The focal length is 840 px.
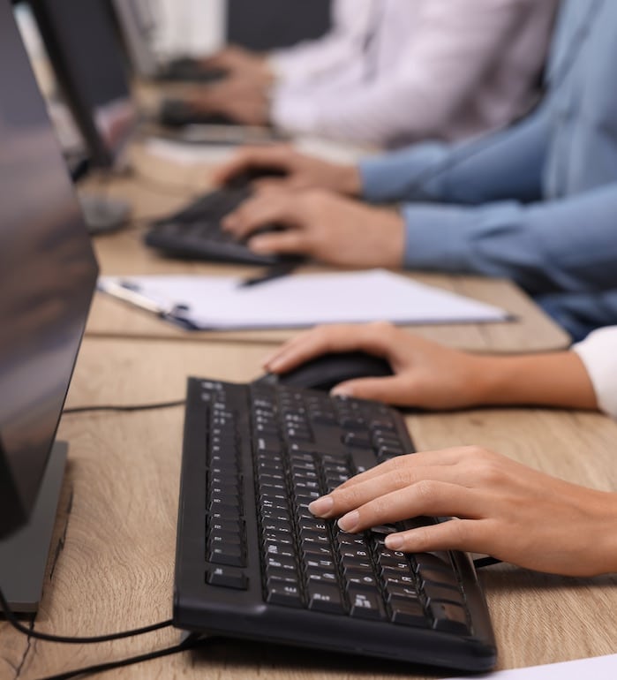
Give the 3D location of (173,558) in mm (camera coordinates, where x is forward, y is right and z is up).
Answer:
(540, -87, -141)

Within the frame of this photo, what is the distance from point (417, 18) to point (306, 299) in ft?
5.23

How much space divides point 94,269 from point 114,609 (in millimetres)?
321

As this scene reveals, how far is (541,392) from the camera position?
0.81 m

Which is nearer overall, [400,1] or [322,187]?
[322,187]

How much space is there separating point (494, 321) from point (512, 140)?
703mm

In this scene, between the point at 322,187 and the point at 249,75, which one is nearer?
the point at 322,187

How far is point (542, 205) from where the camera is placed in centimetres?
122

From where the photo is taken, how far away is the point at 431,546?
20.3 inches

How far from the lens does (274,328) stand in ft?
3.03

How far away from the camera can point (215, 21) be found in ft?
16.7

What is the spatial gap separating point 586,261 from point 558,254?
4 cm

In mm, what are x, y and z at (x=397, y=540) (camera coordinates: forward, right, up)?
(516, 55, -123)

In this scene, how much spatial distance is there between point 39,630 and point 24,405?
0.13 m

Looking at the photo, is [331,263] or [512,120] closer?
[331,263]

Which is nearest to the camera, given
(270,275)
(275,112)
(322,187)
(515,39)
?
(270,275)

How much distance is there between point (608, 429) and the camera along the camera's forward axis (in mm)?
786

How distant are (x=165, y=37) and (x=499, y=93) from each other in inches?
143

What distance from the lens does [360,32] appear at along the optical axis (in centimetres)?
323

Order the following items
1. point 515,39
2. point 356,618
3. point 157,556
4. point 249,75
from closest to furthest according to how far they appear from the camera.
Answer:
point 356,618
point 157,556
point 515,39
point 249,75

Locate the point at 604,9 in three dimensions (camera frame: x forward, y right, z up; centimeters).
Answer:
(129, 46, 51)

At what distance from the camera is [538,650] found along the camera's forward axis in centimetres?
49

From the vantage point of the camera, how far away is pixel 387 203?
1559 mm
